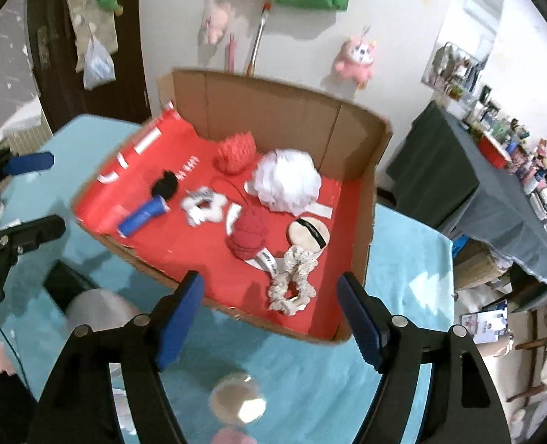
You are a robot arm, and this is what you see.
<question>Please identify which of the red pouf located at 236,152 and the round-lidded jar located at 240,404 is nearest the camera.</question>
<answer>The round-lidded jar</answer>
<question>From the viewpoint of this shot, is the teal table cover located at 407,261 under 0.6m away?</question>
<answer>Yes</answer>
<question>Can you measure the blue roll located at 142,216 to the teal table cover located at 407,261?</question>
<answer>0.380m</answer>
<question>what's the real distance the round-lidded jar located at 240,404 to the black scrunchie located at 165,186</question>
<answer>0.268m</answer>
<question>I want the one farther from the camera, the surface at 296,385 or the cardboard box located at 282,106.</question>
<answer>The cardboard box located at 282,106</answer>
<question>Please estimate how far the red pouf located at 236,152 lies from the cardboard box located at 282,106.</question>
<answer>0.095m</answer>
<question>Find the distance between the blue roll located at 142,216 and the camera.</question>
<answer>0.260m</answer>
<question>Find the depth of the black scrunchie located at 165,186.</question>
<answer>0.280m</answer>
